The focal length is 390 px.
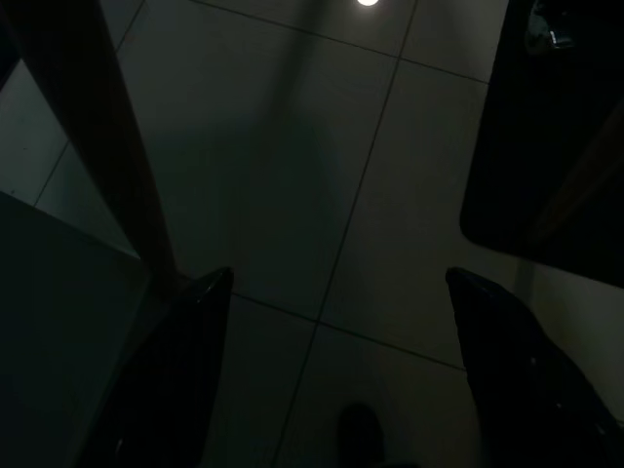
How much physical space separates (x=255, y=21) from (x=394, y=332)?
0.720 metres

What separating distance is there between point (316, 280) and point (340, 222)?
0.395 ft

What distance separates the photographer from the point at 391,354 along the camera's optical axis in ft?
2.164

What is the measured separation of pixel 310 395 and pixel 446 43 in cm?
77.1

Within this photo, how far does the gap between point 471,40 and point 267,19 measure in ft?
1.481

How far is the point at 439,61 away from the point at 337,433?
2.492 feet

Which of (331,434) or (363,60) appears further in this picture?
(363,60)

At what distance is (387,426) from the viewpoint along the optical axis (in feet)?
2.036

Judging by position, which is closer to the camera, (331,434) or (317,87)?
(331,434)

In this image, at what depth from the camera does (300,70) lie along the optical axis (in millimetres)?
840

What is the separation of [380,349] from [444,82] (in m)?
0.569

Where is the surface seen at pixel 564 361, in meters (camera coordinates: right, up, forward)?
(0.047, -0.024, 0.072)

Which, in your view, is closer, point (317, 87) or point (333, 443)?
point (333, 443)

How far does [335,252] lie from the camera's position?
0.715 meters

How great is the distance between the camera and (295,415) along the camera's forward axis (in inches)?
24.60

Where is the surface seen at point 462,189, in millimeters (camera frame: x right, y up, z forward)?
(293, 88, 762)

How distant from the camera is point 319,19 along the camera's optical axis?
864 mm

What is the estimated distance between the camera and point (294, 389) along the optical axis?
63.8 cm

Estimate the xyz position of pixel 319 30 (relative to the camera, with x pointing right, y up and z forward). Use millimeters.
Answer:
(15, 450, 858)

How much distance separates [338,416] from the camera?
0.626 meters

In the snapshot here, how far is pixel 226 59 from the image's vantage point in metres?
0.843
